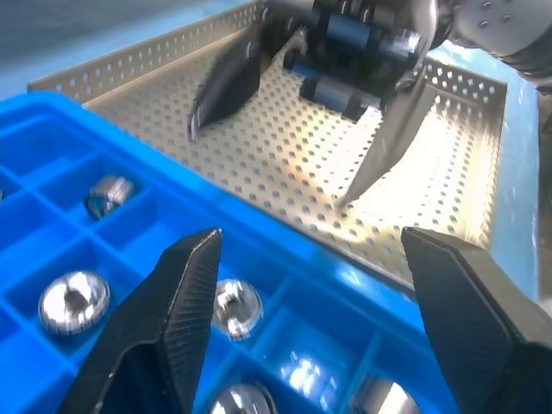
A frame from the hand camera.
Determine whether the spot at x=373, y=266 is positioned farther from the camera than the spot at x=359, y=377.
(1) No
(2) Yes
2
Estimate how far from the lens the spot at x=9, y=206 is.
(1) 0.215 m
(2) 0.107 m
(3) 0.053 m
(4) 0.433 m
1
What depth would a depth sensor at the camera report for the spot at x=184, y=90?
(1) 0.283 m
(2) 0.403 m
2
